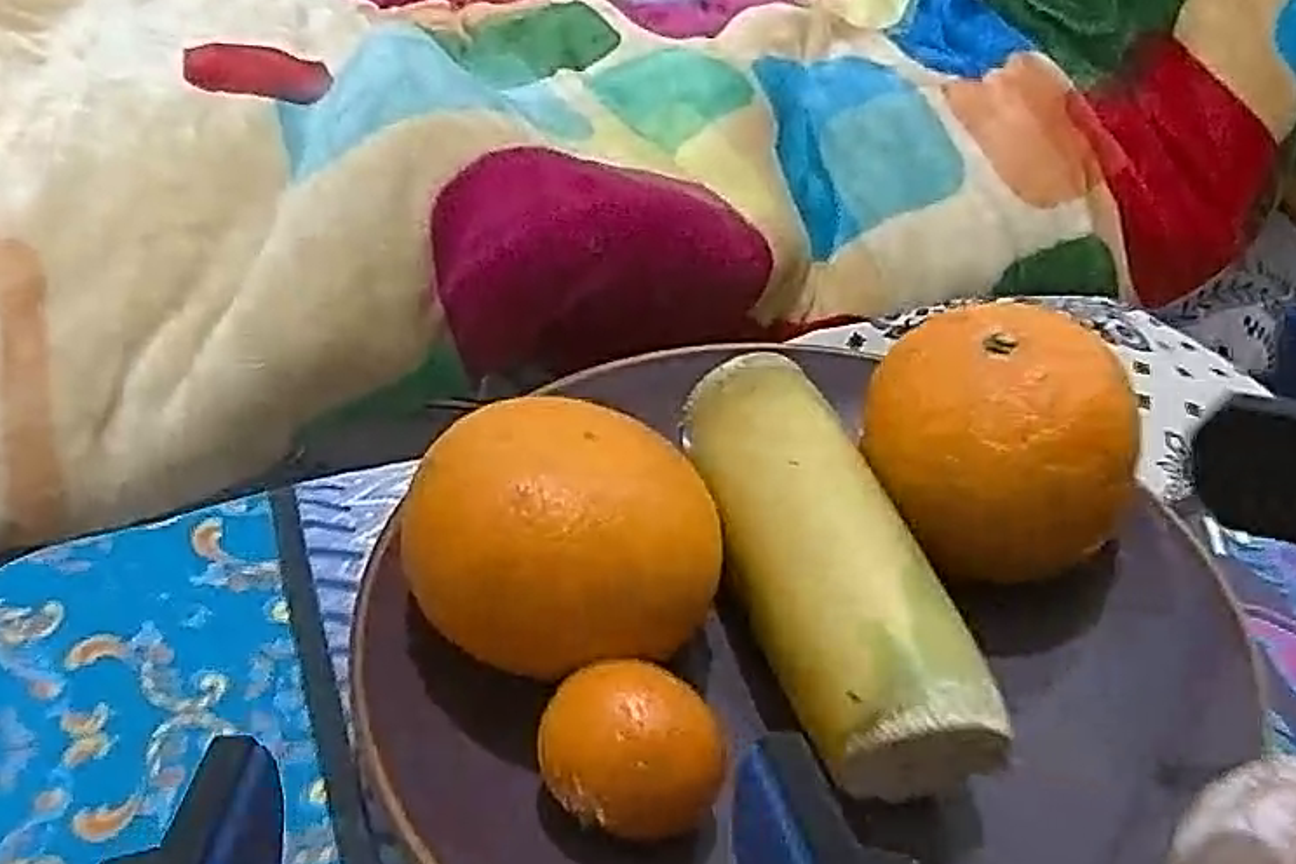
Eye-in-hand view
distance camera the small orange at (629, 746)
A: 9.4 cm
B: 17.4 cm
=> B
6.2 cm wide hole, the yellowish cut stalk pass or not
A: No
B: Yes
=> B
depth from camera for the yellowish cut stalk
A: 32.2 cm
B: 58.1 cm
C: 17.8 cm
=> C
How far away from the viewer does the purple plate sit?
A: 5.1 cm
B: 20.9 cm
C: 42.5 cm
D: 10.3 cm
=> B
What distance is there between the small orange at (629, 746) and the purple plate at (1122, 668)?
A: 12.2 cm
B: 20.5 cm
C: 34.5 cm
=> A
